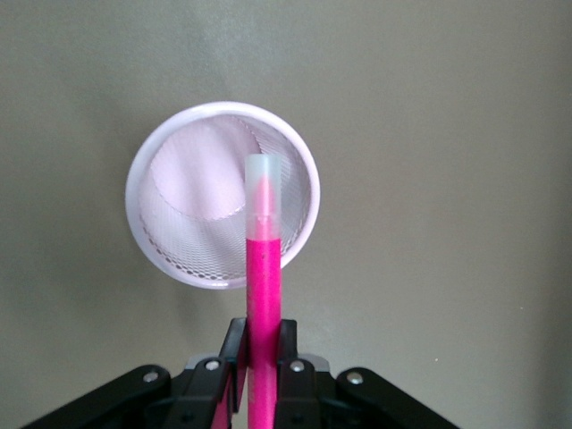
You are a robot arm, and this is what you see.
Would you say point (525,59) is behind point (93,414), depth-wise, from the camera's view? Yes
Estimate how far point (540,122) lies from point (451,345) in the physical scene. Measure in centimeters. 26.1 cm
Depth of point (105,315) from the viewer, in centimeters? 25.6 cm
